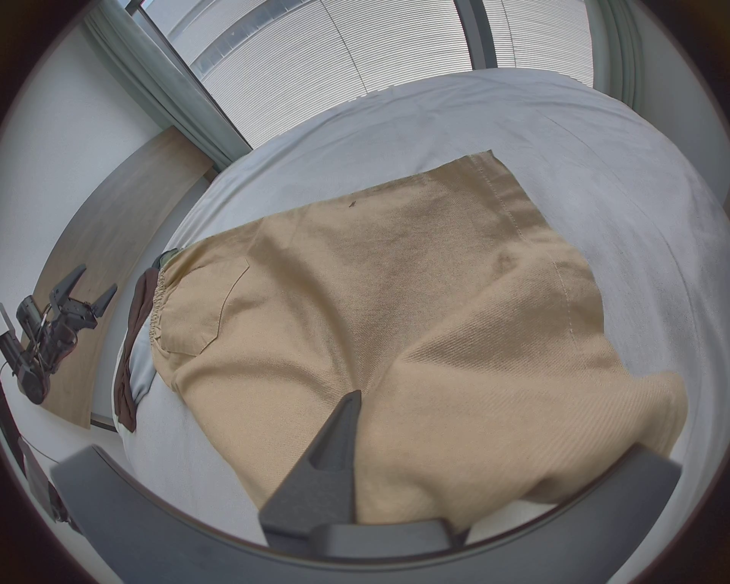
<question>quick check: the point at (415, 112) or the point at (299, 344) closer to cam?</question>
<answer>the point at (299, 344)</answer>
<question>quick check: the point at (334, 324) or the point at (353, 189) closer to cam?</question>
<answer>the point at (334, 324)</answer>
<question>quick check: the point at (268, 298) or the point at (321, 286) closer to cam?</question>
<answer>the point at (321, 286)</answer>
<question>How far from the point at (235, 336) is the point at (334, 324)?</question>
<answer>3.3 inches</answer>
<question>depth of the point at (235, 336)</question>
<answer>5.2 inches</answer>
